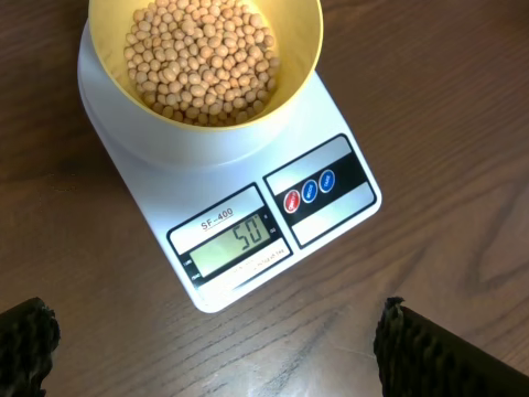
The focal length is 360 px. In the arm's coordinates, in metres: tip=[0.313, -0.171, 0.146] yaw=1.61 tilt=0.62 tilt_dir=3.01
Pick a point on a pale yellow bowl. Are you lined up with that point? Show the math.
Pale yellow bowl: at (292, 17)
Going straight down, the gripper lands at: (193, 285)
Gap right in the picture ≈ 0.051 m
Gap up in the picture ≈ 0.155 m
Picture right, in the arm's axes = (cos(yaw), sin(yaw)) = (cos(1.61), sin(1.61)) = (-0.039, 0.999)
Picture up, in the arm's axes = (-sin(yaw), cos(yaw)) = (-0.999, -0.039)
Move = gap right × picture right + gap up × picture up = 0.051 × (-0.039, 0.999) + 0.155 × (-0.999, -0.039) = (-0.157, 0.045) m
New position = tip + move = (0.313, -0.171) + (-0.157, 0.045) = (0.156, -0.126) m
Distance to move = √((-0.157)² + 0.045²) = 0.163 m
Lined up (within 0.02 m)? 0.163 ≥ 0.02, so no
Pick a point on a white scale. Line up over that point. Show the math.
White scale: at (241, 215)
Going straight down, the gripper lands at: (193, 285)
Gap right in the picture ≈ 0.031 m
Gap up in the picture ≈ 0.045 m
Picture right, in the arm's axes = (cos(yaw), sin(yaw)) = (cos(1.61), sin(1.61)) = (-0.039, 0.999)
Picture up, in the arm's axes = (-sin(yaw), cos(yaw)) = (-0.999, -0.039)
Move = gap right × picture right + gap up × picture up = 0.031 × (-0.039, 0.999) + 0.045 × (-0.999, -0.039) = (-0.046, 0.029) m
New position = tip + move = (0.313, -0.171) + (-0.046, 0.029) = (0.267, -0.142) m
Distance to move = √((-0.046)² + 0.029²) = 0.054 m
Lined up before the move (within 0.02 m)? 0.054 ≥ 0.02, so no
